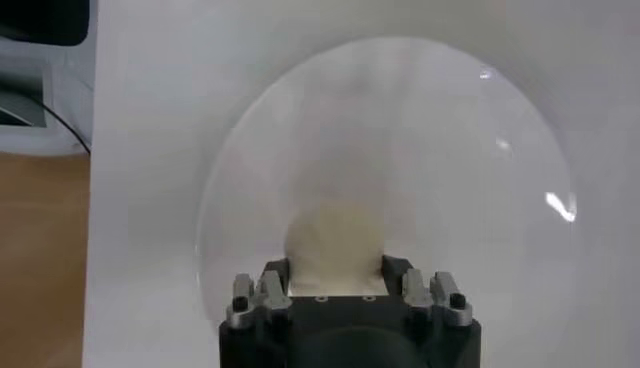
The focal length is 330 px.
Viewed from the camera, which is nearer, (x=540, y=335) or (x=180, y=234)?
(x=180, y=234)

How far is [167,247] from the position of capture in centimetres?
24.5

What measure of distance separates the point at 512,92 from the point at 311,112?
6.57 inches

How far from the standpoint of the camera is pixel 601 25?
0.31 meters

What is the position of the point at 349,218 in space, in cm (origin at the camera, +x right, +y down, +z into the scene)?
(1.9, 2.0, 23.0)

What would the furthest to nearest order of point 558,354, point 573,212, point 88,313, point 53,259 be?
point 53,259 → point 558,354 → point 573,212 → point 88,313

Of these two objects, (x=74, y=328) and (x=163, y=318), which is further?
(x=74, y=328)

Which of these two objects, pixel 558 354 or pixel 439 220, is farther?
pixel 558 354

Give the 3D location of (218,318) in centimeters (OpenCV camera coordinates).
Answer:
(-7.5, 9.2, 23.6)

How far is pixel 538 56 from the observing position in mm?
300

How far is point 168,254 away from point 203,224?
4.4 centimetres

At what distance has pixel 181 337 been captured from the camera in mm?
248

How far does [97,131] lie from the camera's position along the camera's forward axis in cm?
23.6

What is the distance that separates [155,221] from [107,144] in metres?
0.07

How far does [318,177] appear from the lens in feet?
0.85

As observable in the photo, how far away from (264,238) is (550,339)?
282 mm

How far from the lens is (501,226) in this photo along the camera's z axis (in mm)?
288

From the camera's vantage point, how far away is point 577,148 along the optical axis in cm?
30.9

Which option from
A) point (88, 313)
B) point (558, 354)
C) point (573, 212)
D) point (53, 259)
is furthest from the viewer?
point (53, 259)

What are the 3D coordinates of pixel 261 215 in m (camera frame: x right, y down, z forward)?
(-0.046, 0.019, 0.248)

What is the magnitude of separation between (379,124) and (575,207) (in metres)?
0.21

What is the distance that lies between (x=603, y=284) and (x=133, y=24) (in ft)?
1.55

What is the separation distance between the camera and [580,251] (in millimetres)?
312
